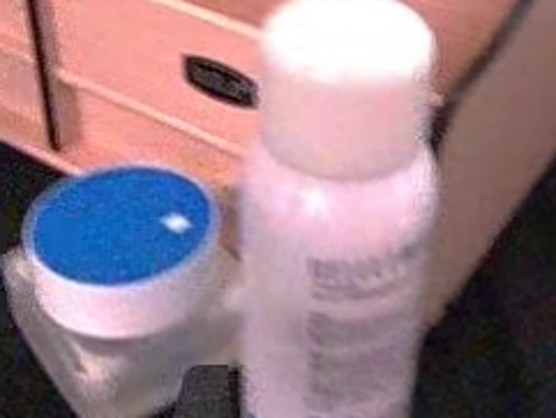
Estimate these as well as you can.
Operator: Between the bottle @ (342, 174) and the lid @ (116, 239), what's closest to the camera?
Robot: bottle
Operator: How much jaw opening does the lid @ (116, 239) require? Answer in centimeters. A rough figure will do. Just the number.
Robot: 5
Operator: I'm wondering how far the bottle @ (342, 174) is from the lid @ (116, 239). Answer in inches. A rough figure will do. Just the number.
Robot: 4
